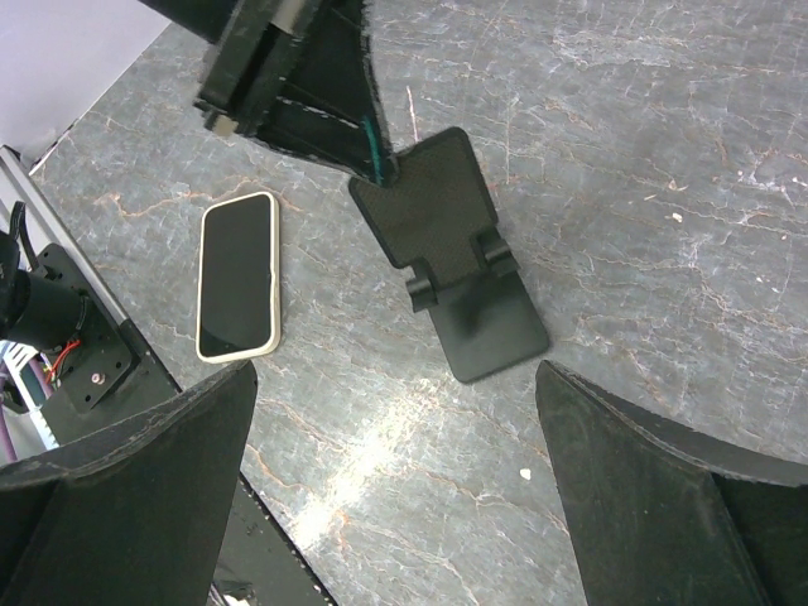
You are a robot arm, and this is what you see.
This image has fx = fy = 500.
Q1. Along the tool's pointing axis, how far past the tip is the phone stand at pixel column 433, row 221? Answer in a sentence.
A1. To be level with the phone stand at pixel column 433, row 221, the gripper must still advance 13.5 centimetres.

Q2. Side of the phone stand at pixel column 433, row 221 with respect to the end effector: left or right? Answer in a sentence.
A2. To grasp the phone stand at pixel column 433, row 221, the jaws have to slide right.

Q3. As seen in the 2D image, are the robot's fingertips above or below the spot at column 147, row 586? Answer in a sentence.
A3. In the 2D image, the robot's fingertips are above the spot at column 147, row 586.

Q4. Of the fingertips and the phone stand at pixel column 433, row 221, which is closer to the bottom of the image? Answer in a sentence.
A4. The fingertips are nearer the bottom of the image than the phone stand at pixel column 433, row 221.

